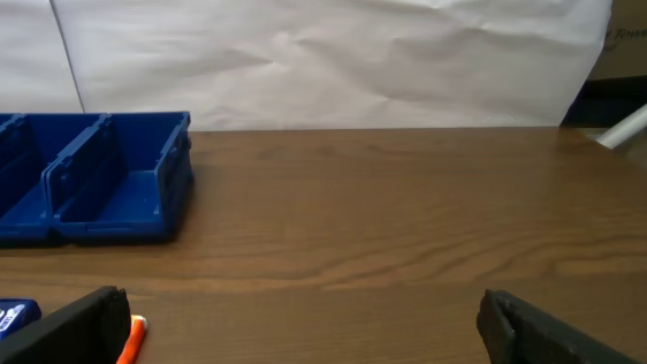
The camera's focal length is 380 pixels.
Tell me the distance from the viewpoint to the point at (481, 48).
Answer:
56.2 cm
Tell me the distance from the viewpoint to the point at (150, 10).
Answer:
47.3 cm
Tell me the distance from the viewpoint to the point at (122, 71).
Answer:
50.8 cm
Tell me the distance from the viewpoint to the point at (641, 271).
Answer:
36.4 cm
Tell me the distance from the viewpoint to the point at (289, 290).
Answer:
32.3 cm
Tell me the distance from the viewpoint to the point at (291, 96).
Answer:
55.6 cm
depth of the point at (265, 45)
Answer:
51.3 cm
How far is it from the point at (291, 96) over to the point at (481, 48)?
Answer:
28.9 cm
